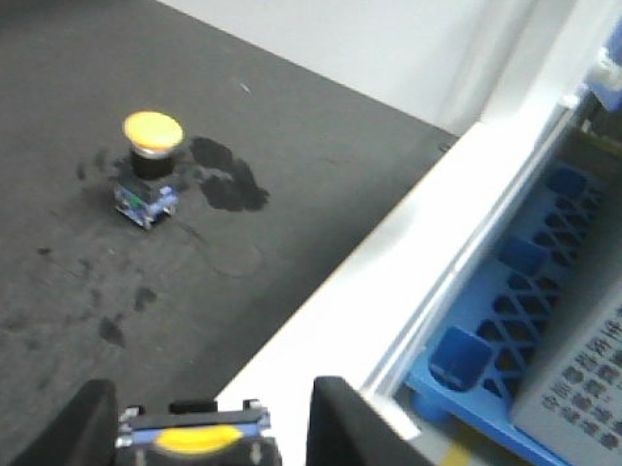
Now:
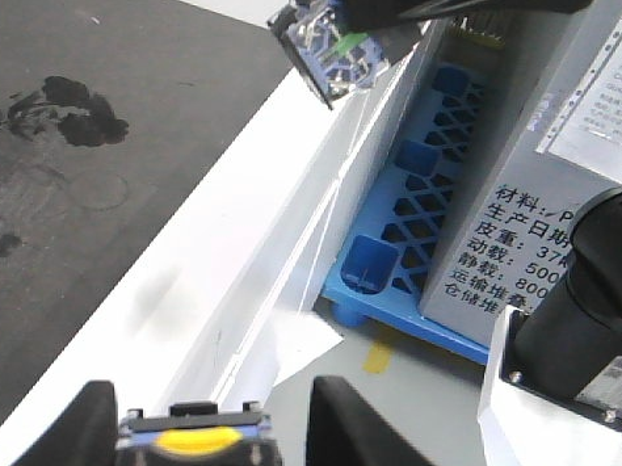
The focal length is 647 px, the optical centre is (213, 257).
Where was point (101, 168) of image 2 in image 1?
[238, 235]
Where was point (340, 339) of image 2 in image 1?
[417, 432]
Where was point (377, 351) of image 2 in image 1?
[455, 452]
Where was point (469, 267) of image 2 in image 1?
[573, 382]
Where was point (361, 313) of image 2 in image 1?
[444, 409]
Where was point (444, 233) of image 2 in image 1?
[546, 340]
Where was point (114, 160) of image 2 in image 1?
[252, 229]
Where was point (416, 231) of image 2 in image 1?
[515, 333]
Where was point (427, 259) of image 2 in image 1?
[523, 364]
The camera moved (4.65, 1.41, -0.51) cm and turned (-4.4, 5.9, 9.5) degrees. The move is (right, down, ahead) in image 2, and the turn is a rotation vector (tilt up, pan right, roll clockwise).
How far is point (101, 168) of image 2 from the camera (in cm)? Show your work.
Match in image 1: (238, 235)
Lens distortion: small
Corrected for the turn = (238, 235) rotated by (4.4, -5.9, -9.5) degrees = (163, 187)
Disparity in x = 163 − 101 = 62 px
Pixels from centre = 163 − 213 = -50 px
Depth = (focal length × move right − pixels from centre × move ahead) / disparity = (647 × 4.65 − (-50) × (-0.51)) / 62 = (3008.55 − 25.5) / 62 = 2983.05 / 62 = 48.1 cm
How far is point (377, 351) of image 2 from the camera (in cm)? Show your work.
Match in image 1: (455, 452)
Lens distortion: small
Corrected for the turn = (455, 452) rotated by (4.4, -5.9, -9.5) degrees = (401, 359)
Disparity in x = 401 − 377 = 24 px
Pixels from centre = 401 − 213 = 188 px
Depth = (focal length × move right − pixels from centre × move ahead) / disparity = (647 × 4.65 − 188 × (-0.51)) / 24 = (3008.55 − (-95.88)) / 24 = 3104.43 / 24 = 129.4 cm
